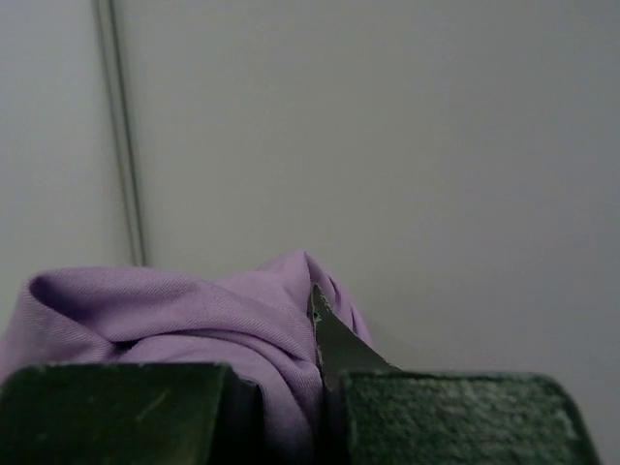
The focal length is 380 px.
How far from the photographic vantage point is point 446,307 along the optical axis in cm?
31.5

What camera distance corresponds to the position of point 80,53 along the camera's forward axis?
1.929ft

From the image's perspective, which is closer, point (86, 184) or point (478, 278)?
point (478, 278)

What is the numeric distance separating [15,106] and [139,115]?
0.549ft

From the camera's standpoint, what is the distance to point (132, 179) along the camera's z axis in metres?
0.691

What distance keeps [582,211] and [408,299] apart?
6.07 inches

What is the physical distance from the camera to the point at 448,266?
0.303 m

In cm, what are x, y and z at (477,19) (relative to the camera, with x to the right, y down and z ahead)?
(10.6, -13.7, 23.9)

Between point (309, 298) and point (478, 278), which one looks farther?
point (478, 278)

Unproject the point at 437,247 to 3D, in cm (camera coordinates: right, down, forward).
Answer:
(10.3, 1.0, 30.5)

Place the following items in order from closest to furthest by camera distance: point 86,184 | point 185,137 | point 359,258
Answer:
point 359,258
point 185,137
point 86,184

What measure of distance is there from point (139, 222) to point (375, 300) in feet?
1.763

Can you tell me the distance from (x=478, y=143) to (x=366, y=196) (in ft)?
0.352

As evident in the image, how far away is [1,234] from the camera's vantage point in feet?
1.951

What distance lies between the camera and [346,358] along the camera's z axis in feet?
0.246

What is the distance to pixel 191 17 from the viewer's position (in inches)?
17.90

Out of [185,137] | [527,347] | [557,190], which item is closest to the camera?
[557,190]

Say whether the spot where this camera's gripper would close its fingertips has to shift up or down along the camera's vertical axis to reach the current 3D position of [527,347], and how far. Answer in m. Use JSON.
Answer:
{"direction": "down", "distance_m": 0.062}

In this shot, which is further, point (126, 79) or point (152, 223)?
point (152, 223)

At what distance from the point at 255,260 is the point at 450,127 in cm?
31.1

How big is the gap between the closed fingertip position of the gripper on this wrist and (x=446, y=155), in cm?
18.4

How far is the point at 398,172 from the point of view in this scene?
0.311m

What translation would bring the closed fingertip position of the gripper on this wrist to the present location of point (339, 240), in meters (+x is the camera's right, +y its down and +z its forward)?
(0.033, -0.015, 0.232)

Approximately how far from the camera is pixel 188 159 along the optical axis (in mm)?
548

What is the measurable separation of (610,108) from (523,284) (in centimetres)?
12.0

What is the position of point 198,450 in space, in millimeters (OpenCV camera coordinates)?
(-9, 17, 29)

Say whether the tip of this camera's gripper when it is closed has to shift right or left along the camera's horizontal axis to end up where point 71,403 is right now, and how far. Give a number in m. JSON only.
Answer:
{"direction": "left", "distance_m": 0.016}
